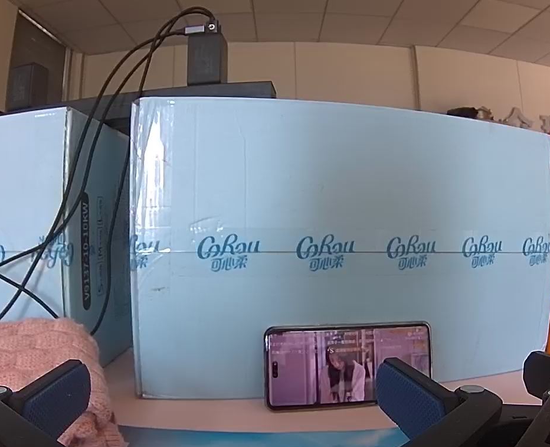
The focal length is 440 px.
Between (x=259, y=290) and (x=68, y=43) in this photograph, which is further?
(x=68, y=43)

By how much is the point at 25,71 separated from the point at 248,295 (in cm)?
41.3

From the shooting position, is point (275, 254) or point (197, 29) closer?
point (275, 254)

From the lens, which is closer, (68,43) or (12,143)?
(12,143)

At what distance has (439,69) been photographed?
4007 mm

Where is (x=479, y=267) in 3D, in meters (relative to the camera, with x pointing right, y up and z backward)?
(0.219, -0.043, -0.432)

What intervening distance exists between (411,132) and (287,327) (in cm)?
22.5

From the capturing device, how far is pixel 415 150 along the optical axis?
42.0cm

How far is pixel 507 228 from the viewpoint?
0.441 meters

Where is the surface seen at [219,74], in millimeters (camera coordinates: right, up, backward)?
(-58, 161, -455)

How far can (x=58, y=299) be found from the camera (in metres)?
0.380

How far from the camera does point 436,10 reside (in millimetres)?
3262

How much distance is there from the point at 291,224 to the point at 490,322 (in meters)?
0.251

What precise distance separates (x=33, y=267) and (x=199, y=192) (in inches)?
6.70

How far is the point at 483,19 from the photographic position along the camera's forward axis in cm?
327.3

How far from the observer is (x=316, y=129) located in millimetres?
403

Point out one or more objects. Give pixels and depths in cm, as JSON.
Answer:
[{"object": "table", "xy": [198, 407], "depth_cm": 36.8}, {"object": "phone propped sideways", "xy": [349, 366], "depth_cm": 38.7}, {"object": "pale blue cardboard cartons", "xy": [340, 239], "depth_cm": 40.5}]

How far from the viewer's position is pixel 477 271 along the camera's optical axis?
432mm
